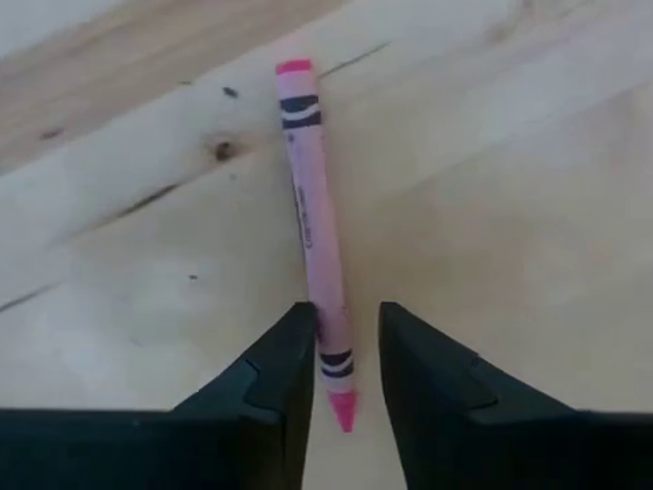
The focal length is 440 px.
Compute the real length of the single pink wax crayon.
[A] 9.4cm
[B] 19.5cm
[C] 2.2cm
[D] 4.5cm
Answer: [A] 9.4cm
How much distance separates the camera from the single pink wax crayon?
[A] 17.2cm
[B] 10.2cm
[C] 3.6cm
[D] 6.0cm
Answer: [B] 10.2cm
